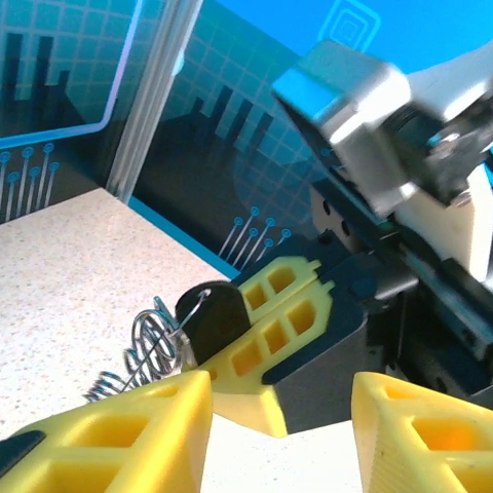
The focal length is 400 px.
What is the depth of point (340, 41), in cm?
59.9
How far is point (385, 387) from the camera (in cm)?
8.0
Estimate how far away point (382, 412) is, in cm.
7.1
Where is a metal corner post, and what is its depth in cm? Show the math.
Location: (179, 17)
Endpoints: (137, 92), (165, 102)
Size in pixels = √((165 − 137)² + (102 − 92)²) = 30 px
Actual size ≈ 5.1 cm
Distance = focal length × actual size / size in pixels = 400 × 5.1 / 30 = 68.0 cm
